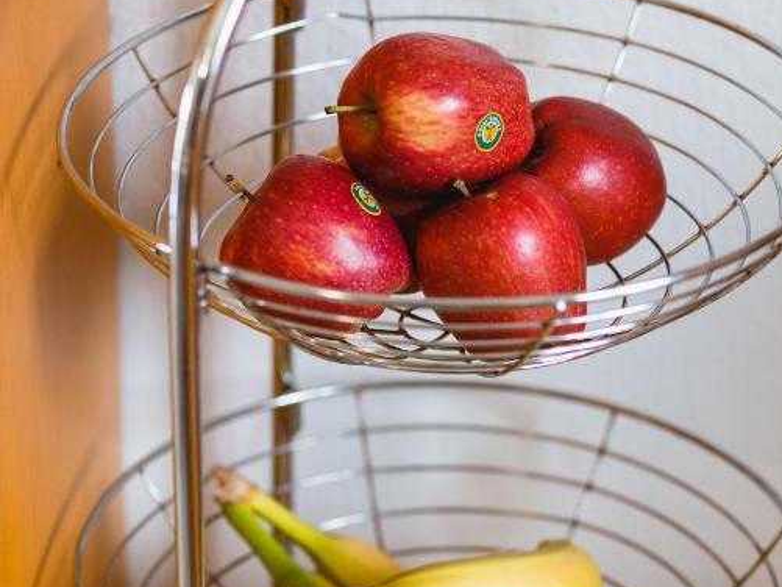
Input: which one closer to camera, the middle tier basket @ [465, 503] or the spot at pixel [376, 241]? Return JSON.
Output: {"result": "spot at pixel [376, 241]"}
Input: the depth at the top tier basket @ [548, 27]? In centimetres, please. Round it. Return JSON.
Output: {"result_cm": 95}
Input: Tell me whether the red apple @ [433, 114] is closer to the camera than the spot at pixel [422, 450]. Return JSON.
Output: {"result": true}
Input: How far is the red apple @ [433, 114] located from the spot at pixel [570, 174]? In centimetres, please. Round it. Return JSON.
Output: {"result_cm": 6}
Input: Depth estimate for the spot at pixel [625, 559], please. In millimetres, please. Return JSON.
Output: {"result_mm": 1077}
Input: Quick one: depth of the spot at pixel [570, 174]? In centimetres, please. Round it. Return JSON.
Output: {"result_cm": 83}
